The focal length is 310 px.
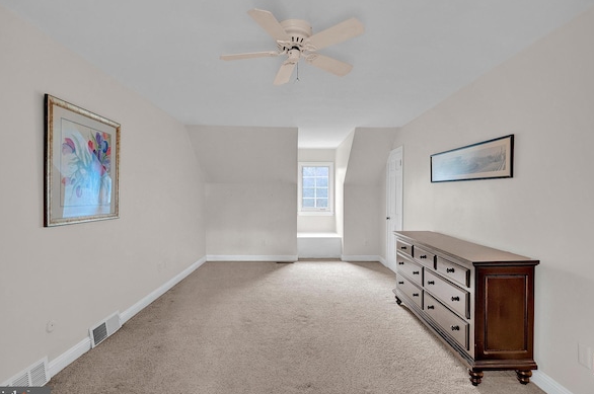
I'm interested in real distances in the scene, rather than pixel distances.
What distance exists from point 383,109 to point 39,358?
4.03 metres

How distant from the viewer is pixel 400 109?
392cm

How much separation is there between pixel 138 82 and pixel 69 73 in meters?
0.70

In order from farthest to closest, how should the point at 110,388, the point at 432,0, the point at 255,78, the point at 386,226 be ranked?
1. the point at 386,226
2. the point at 255,78
3. the point at 110,388
4. the point at 432,0

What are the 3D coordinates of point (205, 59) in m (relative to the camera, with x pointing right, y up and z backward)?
(-0.74, 1.11, -2.50)

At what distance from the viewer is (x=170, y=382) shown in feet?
7.26

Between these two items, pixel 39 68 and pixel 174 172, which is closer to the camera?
pixel 39 68

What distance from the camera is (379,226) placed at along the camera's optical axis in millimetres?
5988

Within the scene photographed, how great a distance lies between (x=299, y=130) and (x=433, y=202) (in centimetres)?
248

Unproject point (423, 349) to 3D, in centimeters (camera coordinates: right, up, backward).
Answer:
(108, -131, -263)

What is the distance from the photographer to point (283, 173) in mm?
5868

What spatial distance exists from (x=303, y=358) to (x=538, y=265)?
73.8 inches

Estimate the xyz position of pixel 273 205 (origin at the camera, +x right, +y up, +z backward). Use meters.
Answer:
(-0.46, -0.15, -6.09)

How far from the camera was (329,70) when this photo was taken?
2.23m

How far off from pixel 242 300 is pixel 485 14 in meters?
3.65

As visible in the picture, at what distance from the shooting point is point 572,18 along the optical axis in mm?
1828

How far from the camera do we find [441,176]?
3.46 metres

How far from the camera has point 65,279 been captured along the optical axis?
7.95 feet

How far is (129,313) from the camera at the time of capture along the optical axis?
131 inches

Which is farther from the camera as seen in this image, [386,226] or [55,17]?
[386,226]

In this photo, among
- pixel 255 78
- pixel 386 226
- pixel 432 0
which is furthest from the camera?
pixel 386 226

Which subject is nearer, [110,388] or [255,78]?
[110,388]

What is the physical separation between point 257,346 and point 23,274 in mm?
1763
